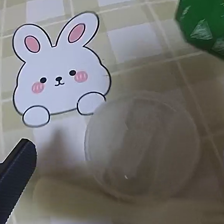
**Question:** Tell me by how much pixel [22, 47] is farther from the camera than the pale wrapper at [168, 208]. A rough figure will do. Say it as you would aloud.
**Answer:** Forty-eight millimetres

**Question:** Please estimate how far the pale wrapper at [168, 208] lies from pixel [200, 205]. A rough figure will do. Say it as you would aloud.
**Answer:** Nineteen millimetres

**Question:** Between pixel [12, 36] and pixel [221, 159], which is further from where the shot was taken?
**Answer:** Pixel [12, 36]

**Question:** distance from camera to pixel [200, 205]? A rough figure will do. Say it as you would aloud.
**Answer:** One hundred twenty-five millimetres

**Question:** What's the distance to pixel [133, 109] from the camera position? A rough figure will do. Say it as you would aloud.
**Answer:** One hundred fifty-one millimetres

